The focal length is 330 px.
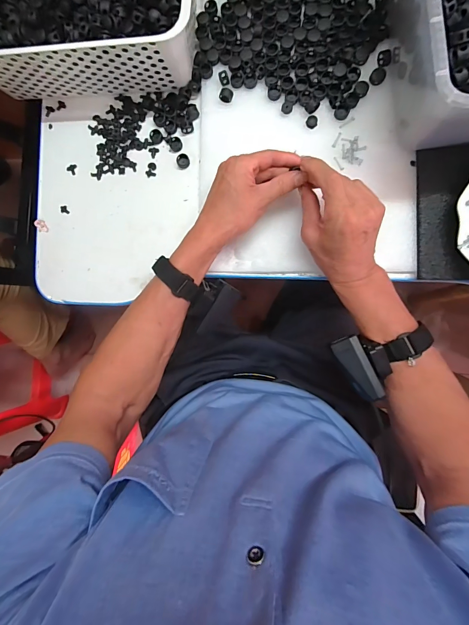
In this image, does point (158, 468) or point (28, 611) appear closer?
point (28, 611)

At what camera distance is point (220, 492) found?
0.269 metres

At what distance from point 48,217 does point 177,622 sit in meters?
0.460

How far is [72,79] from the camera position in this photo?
15.10 inches

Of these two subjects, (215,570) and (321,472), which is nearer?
(215,570)

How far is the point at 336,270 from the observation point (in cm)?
36.6

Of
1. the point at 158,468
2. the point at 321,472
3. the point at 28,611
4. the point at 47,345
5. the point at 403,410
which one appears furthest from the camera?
the point at 47,345

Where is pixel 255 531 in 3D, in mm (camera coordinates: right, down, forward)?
(12, 146, 240)

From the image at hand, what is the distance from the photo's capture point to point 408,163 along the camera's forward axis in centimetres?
40.3

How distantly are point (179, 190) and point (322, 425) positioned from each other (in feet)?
1.134

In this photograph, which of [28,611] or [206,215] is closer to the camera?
[28,611]

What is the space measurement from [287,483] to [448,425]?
0.584 ft

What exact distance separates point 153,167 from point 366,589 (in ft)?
1.519

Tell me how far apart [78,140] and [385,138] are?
1.329 feet

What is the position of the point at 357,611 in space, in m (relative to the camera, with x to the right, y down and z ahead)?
(0.066, 0.164, 0.205)

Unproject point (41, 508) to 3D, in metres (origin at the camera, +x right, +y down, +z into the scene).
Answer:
(-0.141, 0.140, 0.243)

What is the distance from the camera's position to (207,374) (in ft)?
1.764

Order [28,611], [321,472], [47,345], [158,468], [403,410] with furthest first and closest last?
[47,345] > [403,410] > [321,472] > [158,468] > [28,611]

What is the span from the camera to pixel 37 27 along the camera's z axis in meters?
0.340

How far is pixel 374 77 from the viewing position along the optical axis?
39.3 centimetres

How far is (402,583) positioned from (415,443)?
0.154m

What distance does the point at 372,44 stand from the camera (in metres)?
0.388

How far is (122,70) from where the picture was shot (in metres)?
0.368
